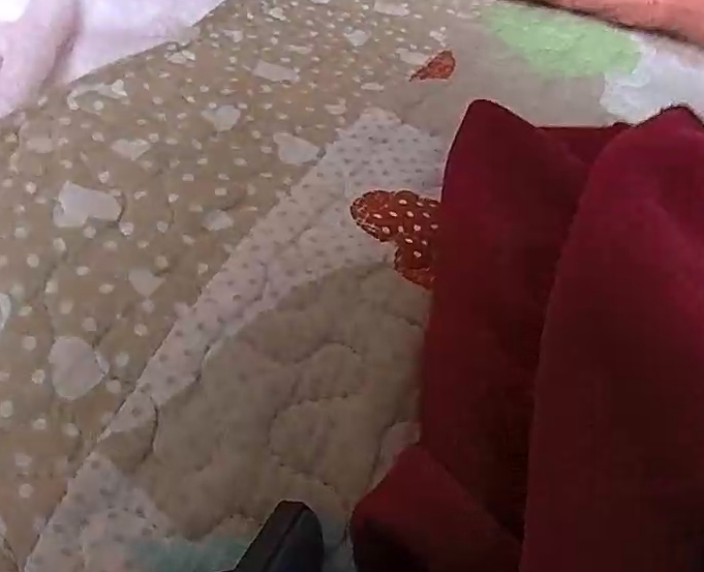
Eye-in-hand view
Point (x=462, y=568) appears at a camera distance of 10 centimetres.
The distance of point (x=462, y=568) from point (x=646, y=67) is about 30 centimetres.
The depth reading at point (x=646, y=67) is 31 centimetres.
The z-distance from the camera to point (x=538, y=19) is 32 centimetres.
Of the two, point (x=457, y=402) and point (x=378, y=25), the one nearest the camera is point (x=457, y=402).
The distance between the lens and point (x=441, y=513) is 10 centimetres.
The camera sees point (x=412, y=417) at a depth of 14 centimetres.
